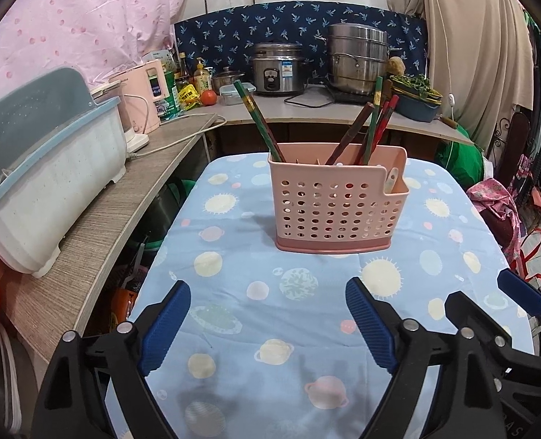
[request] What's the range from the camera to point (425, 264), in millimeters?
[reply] 282 mm
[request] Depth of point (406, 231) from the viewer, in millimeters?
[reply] 335 mm
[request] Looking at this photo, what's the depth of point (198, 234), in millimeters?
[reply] 370 mm
